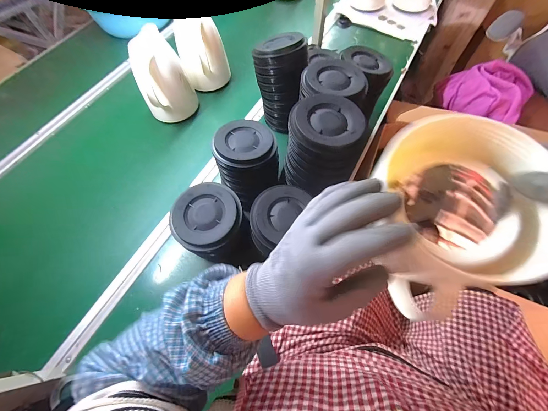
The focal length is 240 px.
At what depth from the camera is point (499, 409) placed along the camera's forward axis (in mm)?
351

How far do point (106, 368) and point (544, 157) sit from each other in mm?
435

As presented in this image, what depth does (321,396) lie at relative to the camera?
0.243 meters

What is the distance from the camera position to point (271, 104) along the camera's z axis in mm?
651

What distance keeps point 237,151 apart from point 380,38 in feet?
2.518

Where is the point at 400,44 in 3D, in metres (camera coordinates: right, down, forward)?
(0.435, -0.556, 0.839)

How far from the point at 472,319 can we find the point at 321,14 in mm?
887

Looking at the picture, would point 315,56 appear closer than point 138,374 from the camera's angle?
No

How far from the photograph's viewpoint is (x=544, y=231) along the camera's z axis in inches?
8.12

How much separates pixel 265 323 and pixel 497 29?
1235 mm

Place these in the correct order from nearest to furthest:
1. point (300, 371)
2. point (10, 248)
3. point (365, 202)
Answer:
point (365, 202)
point (300, 371)
point (10, 248)

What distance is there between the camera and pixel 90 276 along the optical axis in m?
0.760

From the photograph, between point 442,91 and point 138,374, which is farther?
point 442,91

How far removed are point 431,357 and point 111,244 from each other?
3.086ft

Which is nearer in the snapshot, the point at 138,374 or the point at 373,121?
the point at 138,374

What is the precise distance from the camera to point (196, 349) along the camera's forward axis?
0.209m

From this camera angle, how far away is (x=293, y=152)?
0.451m

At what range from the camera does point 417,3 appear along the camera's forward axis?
2.867 feet

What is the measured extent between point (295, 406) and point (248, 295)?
0.382 feet

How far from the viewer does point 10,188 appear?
0.578 metres

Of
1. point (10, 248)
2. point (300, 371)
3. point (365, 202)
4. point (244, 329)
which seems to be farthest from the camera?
point (10, 248)

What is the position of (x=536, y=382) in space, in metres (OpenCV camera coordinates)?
(0.405, 0.272, 0.375)

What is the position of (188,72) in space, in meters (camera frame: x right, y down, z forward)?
(-0.246, -0.383, 0.702)
